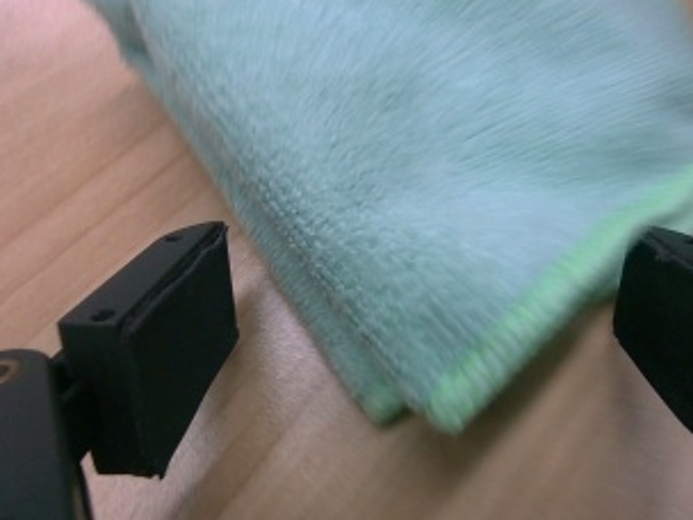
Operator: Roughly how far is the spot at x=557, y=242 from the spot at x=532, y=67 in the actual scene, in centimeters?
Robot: Approximately 4.1 cm.
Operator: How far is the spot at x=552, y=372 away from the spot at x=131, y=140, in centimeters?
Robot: Approximately 11.7 cm.
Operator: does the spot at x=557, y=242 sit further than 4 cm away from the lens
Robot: Yes.
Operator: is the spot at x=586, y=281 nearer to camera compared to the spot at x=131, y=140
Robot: Yes.
